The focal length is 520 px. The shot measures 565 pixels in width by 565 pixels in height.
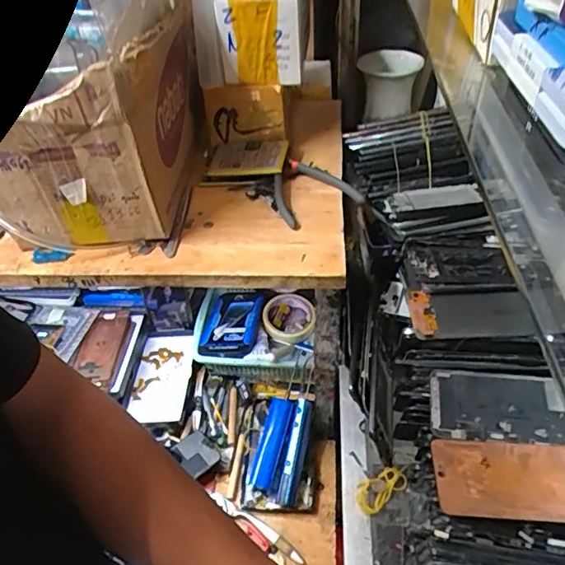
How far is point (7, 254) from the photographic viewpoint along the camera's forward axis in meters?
0.541

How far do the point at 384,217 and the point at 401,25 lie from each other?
0.339 m

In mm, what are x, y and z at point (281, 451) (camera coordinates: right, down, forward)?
(-2, 254, 775)

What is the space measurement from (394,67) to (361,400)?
476 millimetres

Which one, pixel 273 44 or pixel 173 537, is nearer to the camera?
pixel 173 537

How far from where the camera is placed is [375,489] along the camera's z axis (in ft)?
1.713

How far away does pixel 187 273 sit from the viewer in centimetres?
51.8

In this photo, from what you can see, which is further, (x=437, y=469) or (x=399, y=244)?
(x=399, y=244)

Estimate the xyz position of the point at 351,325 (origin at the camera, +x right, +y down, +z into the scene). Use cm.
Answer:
(7.7, 4.9, 58.2)

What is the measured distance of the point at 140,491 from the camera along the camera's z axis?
1.222 ft

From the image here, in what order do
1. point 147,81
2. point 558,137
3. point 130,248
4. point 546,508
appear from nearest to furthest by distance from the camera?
point 558,137, point 546,508, point 147,81, point 130,248

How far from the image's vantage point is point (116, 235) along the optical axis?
1.760 feet

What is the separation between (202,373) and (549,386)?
53.7cm

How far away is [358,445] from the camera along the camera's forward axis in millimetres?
569

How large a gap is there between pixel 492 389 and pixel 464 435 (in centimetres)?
5.3

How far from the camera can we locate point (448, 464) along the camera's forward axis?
457 millimetres

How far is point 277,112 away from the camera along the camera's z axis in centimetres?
62.3

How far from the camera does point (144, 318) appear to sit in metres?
0.893

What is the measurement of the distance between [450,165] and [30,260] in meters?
0.519

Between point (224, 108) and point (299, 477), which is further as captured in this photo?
point (299, 477)

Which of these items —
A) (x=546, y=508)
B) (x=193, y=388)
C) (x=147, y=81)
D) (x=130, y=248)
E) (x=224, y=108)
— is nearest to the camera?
(x=546, y=508)

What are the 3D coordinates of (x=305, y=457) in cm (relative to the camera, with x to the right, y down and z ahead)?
(3.5, 26.4, 77.8)

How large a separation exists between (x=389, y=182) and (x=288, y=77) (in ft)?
0.647
